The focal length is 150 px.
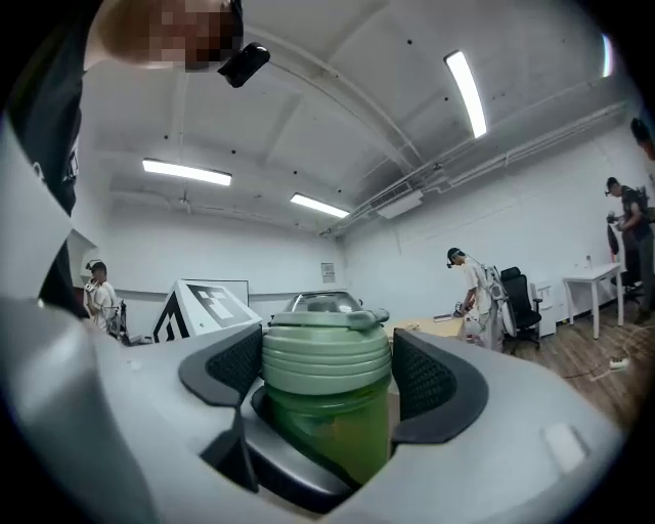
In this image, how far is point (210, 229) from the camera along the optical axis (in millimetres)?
2673

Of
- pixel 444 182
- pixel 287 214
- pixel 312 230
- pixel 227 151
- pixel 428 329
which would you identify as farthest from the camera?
pixel 312 230

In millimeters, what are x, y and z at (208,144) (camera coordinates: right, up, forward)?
(-1734, 1619, 1631)

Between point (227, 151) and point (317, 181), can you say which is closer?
point (227, 151)

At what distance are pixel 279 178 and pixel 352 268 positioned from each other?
120.15 inches

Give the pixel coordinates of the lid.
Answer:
(325, 352)

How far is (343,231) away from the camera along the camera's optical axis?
15.475 ft

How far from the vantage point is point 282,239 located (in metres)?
3.671

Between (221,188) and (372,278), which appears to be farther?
(372,278)

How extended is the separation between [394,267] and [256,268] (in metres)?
3.107

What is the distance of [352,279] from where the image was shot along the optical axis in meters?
4.420

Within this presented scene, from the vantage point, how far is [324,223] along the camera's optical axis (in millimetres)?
4206

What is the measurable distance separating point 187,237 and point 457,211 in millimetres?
5212

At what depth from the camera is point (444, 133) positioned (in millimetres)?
1876

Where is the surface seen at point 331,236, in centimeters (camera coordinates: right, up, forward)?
(13.9, 56.1, 470.4)

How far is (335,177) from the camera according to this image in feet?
9.252

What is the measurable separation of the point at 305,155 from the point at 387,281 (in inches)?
126.00

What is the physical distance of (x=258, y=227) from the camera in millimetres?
3363
